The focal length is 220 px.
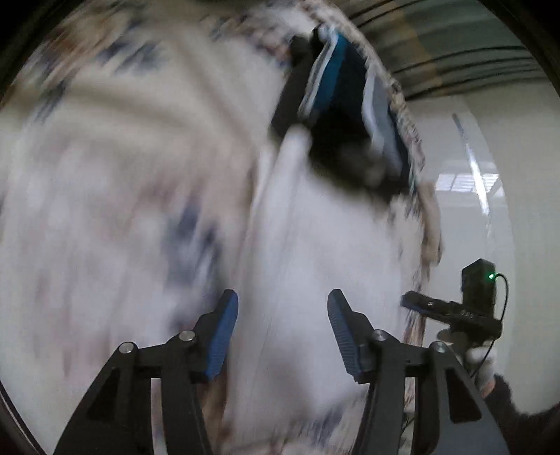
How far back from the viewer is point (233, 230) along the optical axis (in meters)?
0.171

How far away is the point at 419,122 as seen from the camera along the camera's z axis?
3.517ft

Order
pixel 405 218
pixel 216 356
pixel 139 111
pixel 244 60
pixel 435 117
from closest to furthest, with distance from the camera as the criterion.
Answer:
1. pixel 216 356
2. pixel 139 111
3. pixel 244 60
4. pixel 405 218
5. pixel 435 117

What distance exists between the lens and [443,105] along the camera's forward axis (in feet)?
3.155

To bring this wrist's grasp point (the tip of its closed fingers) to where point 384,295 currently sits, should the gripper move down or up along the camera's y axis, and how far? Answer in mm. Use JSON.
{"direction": "down", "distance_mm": 74}

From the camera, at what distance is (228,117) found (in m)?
0.170

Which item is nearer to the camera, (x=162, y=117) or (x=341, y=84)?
(x=162, y=117)

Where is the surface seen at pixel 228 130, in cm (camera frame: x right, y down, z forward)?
(-5.0, -9.7, 17.1)

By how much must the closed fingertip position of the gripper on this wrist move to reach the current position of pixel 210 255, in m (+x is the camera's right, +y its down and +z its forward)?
(-0.055, -0.022, 0.023)

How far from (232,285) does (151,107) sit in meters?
0.156

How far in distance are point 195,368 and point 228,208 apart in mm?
129

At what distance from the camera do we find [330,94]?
0.188m

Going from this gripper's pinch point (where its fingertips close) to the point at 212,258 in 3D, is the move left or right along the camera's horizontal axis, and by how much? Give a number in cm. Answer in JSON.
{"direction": "left", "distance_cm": 5.4}

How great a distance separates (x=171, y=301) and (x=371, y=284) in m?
0.301

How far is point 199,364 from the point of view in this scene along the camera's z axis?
65 millimetres

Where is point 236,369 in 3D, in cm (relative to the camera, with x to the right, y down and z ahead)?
(-3.7, 10.3, 14.4)

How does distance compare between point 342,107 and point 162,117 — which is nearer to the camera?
point 162,117

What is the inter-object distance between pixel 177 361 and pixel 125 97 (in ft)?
0.569

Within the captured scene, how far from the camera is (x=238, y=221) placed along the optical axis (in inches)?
6.92

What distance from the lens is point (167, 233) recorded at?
129 mm

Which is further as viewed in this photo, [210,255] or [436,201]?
[436,201]

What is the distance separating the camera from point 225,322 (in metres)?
0.095

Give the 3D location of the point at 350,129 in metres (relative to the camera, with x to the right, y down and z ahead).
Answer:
(0.074, -0.121, 0.206)

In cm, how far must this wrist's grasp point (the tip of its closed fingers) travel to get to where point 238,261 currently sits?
5.8

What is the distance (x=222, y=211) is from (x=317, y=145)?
13.7 centimetres

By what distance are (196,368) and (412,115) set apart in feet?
5.491

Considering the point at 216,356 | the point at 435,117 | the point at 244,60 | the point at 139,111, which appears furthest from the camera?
the point at 435,117
